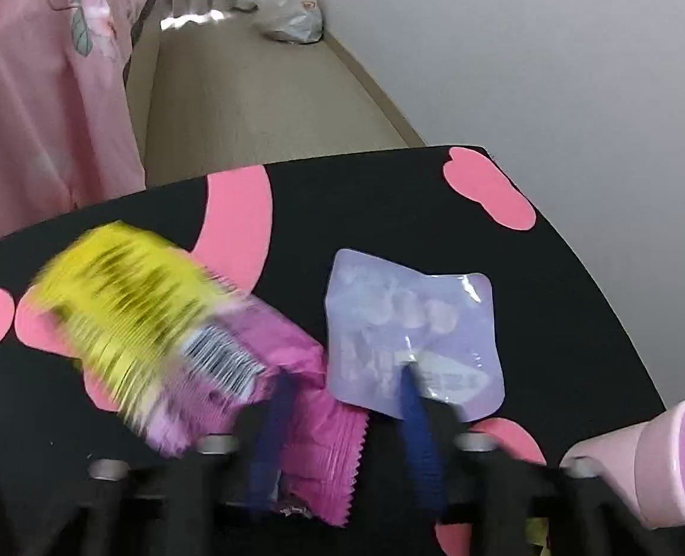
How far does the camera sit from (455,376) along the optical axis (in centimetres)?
13.9

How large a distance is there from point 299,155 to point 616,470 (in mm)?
935

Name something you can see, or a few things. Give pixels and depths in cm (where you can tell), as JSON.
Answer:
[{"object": "pink cup", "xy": [661, 462]}, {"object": "black table", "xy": [554, 326], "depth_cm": 17.1}, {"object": "lilac pouch", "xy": [418, 331], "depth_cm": 14.7}]

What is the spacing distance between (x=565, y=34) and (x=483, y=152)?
1.511 feet

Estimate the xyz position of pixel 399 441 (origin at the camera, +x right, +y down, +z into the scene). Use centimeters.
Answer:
(2.1, 6.0, 12.3)

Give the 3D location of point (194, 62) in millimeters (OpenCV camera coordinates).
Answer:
(-569, -839, 1147)

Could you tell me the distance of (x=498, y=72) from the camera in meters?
0.622

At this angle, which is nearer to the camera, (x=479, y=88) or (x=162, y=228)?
(x=162, y=228)

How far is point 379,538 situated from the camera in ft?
0.331

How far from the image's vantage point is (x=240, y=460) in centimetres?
7.2

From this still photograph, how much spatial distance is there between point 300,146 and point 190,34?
1.051 meters

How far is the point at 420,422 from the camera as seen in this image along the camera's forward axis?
90 millimetres

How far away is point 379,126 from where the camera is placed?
1.026 meters

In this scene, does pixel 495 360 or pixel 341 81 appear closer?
pixel 495 360

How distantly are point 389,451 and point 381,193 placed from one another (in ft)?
0.428

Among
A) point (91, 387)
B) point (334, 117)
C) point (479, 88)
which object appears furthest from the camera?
point (334, 117)

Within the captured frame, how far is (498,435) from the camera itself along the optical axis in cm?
13.1

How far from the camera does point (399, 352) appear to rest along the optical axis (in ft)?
0.456
